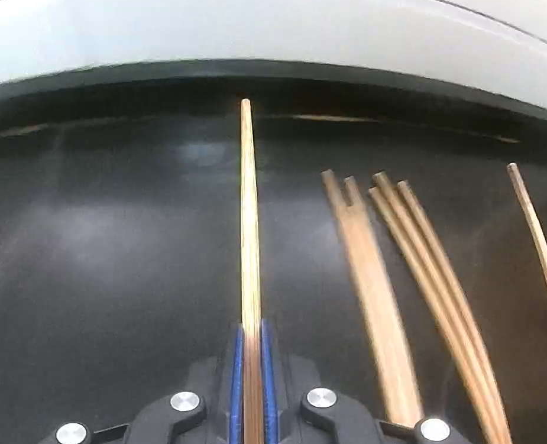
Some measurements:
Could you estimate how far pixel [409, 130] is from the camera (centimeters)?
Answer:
Looks like 28.9 cm.
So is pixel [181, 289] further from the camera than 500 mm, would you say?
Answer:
No.
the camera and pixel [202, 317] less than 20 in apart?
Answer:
Yes.
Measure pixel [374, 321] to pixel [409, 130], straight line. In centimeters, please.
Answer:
Around 16.7 cm, point to point.
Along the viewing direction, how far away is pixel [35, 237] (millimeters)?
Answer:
I'd say 202 mm.
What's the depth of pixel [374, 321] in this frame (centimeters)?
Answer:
It's roughly 21.2 cm from the lens.
